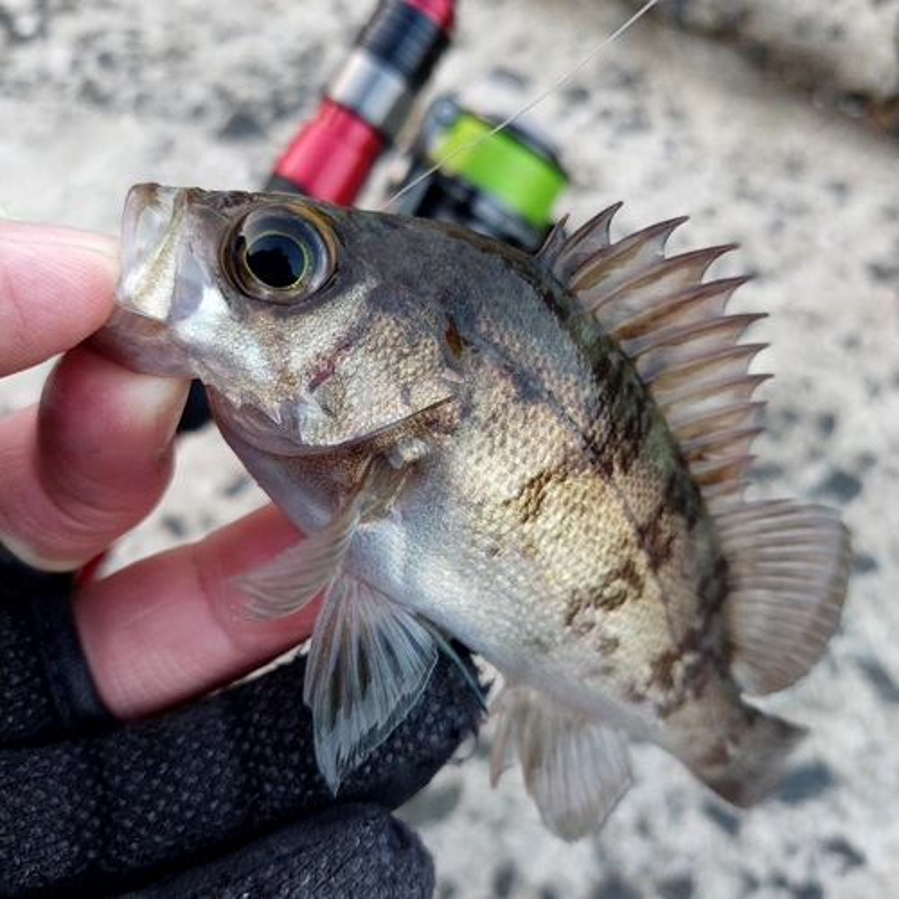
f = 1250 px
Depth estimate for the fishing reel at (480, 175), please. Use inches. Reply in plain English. Somewhere near 14.6 inches.
